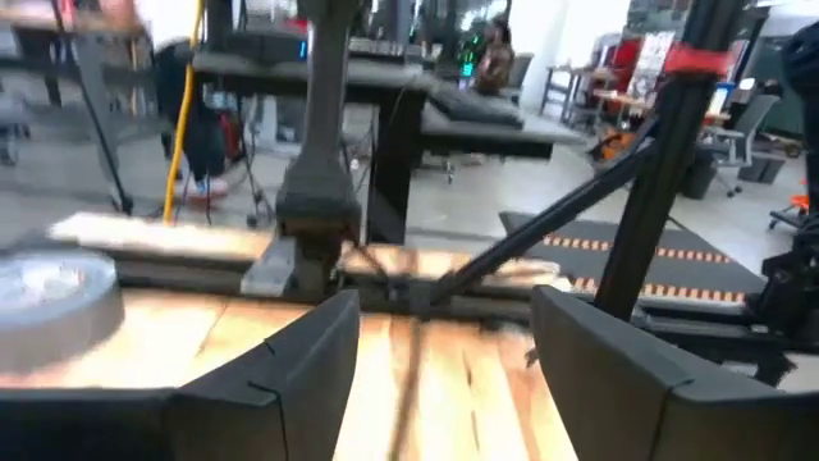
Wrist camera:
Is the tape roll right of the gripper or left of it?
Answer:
left
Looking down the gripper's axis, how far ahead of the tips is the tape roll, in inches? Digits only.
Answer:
9.6
